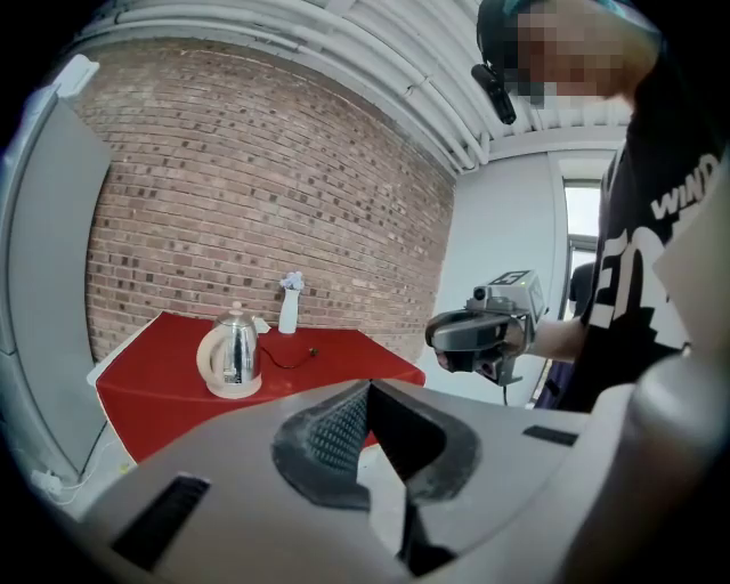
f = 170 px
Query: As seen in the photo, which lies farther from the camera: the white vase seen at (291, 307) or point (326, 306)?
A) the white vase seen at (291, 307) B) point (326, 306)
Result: B
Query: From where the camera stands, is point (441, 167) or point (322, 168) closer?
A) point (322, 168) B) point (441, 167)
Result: A
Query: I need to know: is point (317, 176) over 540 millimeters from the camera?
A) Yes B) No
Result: A
